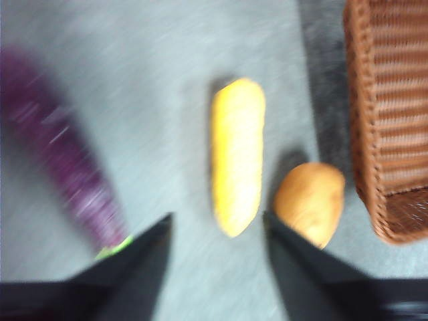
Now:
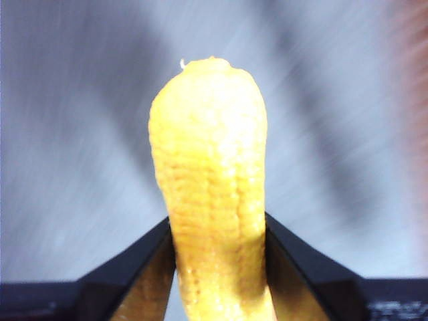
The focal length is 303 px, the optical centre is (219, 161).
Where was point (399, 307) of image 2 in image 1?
on the gripper
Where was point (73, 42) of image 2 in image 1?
out of view
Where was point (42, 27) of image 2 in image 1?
out of view
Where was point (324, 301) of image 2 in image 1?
on the gripper
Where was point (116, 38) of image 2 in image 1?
out of view
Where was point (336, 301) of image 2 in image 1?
on the gripper
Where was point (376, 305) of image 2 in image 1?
on the gripper
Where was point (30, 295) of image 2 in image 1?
on the gripper
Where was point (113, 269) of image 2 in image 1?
on the gripper
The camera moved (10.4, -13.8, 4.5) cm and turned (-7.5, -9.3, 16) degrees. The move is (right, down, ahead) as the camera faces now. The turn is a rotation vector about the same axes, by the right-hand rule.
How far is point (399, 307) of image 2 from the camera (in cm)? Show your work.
Same point in image 1: it moves with the camera, so can't triangulate
Estimated depth ≈ 8.5 cm
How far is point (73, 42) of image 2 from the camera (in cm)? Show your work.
Same point in image 1: out of view, so can't triangulate
Estimated depth ≈ 23.0 cm
